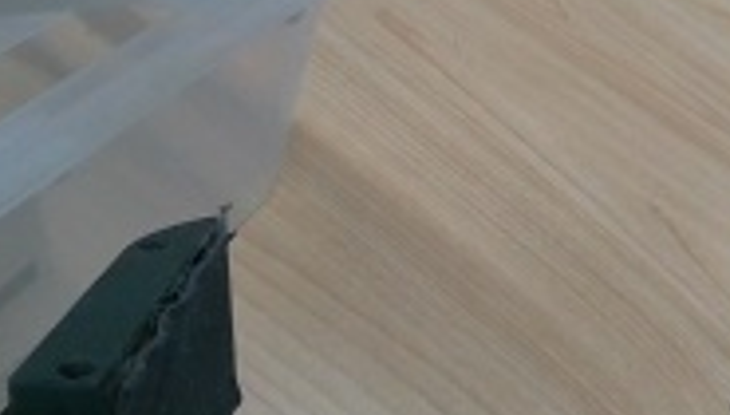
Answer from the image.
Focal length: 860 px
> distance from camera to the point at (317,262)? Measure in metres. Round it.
It's roughly 0.25 m from the lens.
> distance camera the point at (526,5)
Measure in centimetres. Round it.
Around 32 cm.
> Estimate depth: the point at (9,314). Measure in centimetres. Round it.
Approximately 18 cm.
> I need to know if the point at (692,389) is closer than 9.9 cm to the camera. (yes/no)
No
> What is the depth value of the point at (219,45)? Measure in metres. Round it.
It's about 0.16 m away.
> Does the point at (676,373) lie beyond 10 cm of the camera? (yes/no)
Yes
